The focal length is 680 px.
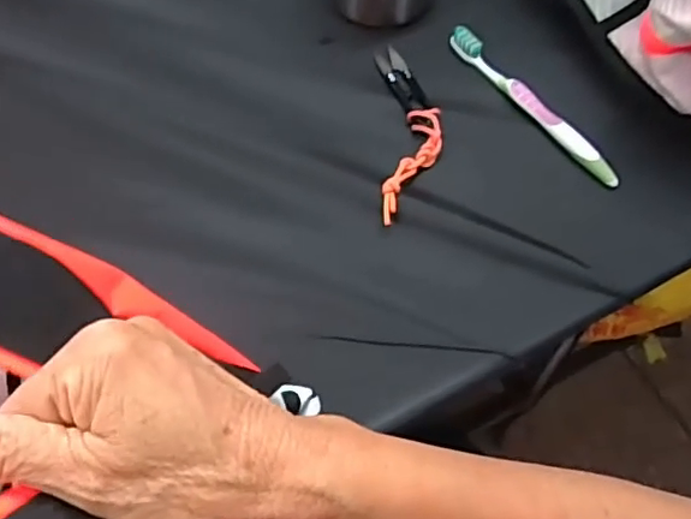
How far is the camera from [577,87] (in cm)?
59.6

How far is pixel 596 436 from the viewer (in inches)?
46.00

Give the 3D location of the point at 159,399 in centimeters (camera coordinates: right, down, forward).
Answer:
(-6.0, 4.5, 21.5)

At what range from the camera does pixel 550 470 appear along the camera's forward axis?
0.258 m

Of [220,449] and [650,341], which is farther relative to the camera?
[650,341]

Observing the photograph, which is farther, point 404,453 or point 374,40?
point 374,40

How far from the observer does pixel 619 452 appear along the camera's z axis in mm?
1156

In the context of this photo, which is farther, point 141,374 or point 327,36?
point 327,36

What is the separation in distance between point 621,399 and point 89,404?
3.687 feet

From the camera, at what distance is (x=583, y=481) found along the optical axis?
0.837 feet

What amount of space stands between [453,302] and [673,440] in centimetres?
87.5

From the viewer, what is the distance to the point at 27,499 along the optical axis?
0.215 metres

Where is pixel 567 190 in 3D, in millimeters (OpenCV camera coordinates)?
(168, -51, 519)

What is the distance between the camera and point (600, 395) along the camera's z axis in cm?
117.5

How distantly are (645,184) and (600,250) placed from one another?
61 mm

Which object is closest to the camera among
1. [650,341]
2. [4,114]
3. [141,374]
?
[141,374]

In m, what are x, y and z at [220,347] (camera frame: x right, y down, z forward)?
(-0.066, 0.047, 0.353)

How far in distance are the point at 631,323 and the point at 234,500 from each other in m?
0.671

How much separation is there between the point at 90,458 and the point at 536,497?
0.509 ft

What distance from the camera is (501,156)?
53.6 centimetres

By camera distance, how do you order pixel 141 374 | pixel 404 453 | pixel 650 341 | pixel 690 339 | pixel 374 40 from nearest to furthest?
pixel 141 374
pixel 404 453
pixel 374 40
pixel 650 341
pixel 690 339

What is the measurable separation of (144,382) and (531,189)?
0.386m

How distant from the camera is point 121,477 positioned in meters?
0.212
